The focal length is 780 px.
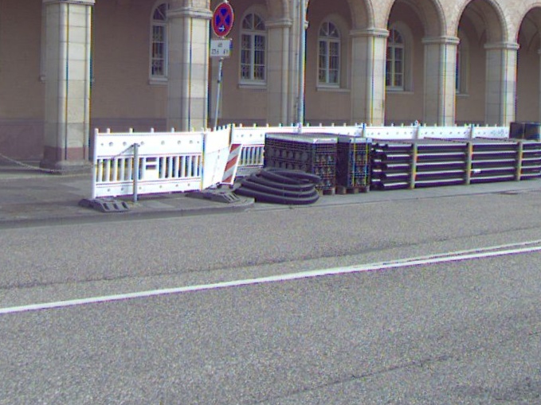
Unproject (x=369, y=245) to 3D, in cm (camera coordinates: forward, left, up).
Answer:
(901, -107, -44)

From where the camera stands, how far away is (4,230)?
9.00 meters

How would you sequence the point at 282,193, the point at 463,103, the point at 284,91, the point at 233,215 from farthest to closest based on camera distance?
the point at 463,103, the point at 284,91, the point at 282,193, the point at 233,215

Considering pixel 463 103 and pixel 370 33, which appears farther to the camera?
pixel 463 103

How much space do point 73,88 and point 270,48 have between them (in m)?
5.85

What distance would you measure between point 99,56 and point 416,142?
25.7ft

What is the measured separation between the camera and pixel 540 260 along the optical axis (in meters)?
8.58

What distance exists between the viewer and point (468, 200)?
13873 mm

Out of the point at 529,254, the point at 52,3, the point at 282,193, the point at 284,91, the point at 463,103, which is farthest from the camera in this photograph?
the point at 463,103

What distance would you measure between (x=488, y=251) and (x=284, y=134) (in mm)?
6552

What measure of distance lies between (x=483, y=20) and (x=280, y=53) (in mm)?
9210

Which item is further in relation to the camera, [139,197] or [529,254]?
[139,197]

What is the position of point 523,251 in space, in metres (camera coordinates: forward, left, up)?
(9.02, -2.70, -0.48)

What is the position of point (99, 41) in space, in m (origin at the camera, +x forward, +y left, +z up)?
(18.86, 4.23, 3.81)

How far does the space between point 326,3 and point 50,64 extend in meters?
11.6

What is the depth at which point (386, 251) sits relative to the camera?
344 inches

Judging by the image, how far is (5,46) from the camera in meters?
17.1

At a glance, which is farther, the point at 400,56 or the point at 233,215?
the point at 400,56

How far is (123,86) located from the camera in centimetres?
1948

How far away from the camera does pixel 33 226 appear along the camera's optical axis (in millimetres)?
9570

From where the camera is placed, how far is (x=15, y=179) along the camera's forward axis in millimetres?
12916

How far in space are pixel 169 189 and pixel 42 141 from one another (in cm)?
407

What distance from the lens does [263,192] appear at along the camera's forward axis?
1363 cm
